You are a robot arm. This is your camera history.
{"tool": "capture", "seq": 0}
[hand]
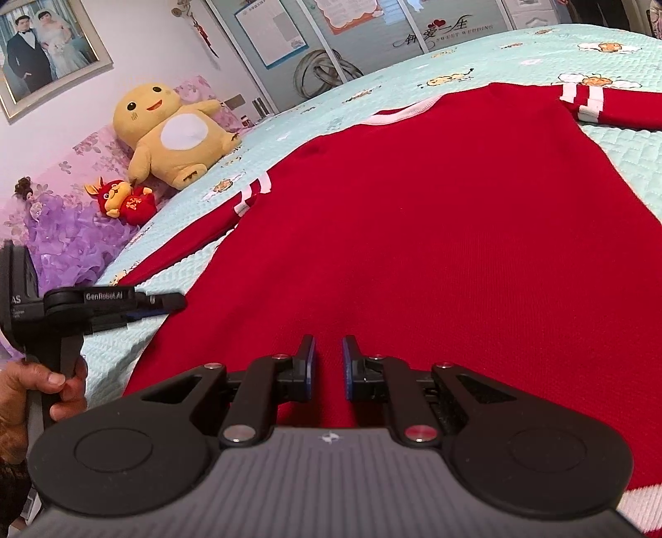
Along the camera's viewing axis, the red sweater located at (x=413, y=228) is 7.4 inches out.
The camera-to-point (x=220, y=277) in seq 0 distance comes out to 11.2 inches.
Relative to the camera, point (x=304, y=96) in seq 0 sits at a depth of 89.3 inches.
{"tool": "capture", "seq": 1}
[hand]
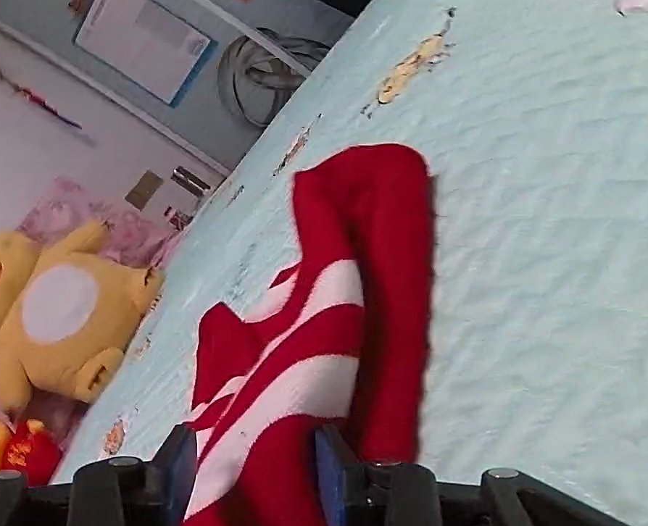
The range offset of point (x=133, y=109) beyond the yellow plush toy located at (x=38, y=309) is 49.2 inches.
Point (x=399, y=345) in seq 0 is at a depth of 5.3 inches.
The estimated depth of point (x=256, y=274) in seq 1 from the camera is 20.3 inches.
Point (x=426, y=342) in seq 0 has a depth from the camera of 5.0 inches.
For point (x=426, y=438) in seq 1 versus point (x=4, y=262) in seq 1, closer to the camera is point (x=426, y=438) in seq 1.
